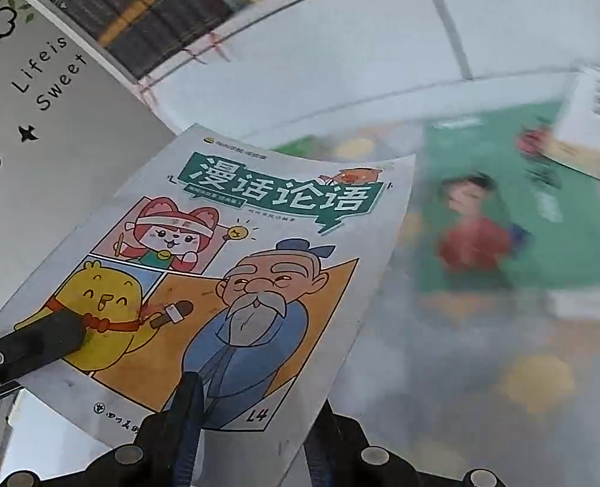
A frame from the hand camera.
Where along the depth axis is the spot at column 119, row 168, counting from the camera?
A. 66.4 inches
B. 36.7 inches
A
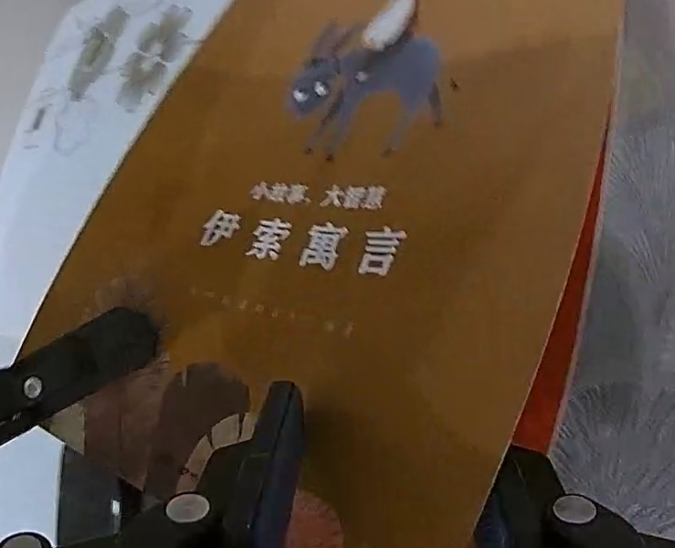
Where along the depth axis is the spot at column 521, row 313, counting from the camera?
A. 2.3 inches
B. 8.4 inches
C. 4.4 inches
C
